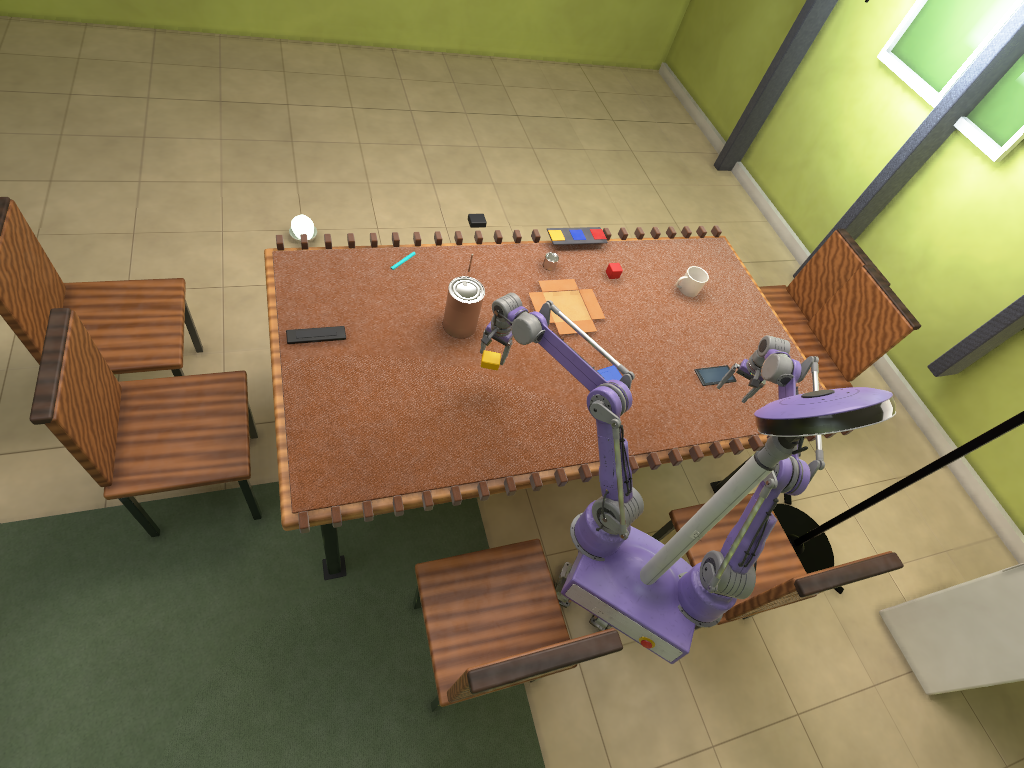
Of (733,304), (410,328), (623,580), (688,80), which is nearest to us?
(623,580)

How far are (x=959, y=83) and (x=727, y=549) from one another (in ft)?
9.530

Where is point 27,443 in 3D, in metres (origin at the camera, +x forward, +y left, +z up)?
(2.274, 1.942, -0.238)

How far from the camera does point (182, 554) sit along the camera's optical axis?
2151 millimetres

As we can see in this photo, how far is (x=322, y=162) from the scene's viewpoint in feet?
11.899

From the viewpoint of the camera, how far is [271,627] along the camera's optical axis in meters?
2.076

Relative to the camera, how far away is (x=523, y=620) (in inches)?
72.96

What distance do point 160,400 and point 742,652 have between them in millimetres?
2505

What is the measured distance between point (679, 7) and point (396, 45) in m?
2.497

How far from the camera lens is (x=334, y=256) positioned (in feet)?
7.058

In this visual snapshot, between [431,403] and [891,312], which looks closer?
[431,403]

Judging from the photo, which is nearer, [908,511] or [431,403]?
[431,403]

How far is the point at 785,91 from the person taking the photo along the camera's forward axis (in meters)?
4.110

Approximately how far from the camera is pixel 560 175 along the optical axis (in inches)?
161.35

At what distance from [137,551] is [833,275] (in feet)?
10.903

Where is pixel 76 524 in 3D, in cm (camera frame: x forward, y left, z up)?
(213.3, 163.8, -52.8)

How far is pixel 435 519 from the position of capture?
2.437m

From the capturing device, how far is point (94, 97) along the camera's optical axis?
352.1cm

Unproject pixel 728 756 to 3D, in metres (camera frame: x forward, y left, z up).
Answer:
(2.165, -0.826, -1.422)

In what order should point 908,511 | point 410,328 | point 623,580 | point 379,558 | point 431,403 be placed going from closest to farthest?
point 623,580, point 431,403, point 410,328, point 379,558, point 908,511

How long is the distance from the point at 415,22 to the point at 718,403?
160.51 inches

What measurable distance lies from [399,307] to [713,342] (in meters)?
1.266
